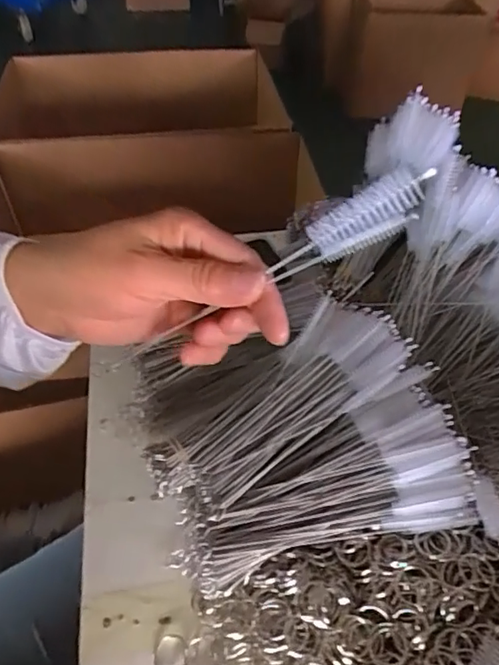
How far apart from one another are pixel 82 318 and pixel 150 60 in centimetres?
119.8

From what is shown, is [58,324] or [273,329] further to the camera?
[58,324]

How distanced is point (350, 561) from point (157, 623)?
0.15 m

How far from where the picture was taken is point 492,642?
12.70 inches

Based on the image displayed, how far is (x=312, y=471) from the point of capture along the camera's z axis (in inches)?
15.68

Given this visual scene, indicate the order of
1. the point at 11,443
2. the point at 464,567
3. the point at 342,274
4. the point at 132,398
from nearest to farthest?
the point at 464,567 < the point at 132,398 < the point at 342,274 < the point at 11,443

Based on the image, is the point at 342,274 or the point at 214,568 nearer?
the point at 214,568

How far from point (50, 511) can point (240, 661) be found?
726mm

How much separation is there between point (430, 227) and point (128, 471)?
0.36m

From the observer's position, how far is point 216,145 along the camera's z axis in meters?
1.08

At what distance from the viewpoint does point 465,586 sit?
13.49 inches

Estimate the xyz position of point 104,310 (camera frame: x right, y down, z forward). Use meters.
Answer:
(-0.070, -0.010, 0.259)

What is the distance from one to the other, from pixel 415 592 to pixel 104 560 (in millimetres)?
231

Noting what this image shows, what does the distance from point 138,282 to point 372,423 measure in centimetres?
23.9

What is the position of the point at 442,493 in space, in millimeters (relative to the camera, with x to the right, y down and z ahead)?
(138, 114, 368)

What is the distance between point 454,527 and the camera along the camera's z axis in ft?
1.22

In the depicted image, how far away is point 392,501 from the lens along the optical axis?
1.221 ft

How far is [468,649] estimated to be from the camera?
0.33 meters

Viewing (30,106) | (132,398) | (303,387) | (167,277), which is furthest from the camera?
(30,106)

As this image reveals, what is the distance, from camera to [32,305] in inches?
10.51

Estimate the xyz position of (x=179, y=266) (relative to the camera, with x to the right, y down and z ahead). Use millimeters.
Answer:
(-32, -30, 243)

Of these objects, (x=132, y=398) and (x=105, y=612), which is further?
(x=132, y=398)

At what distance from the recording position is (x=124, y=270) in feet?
0.80
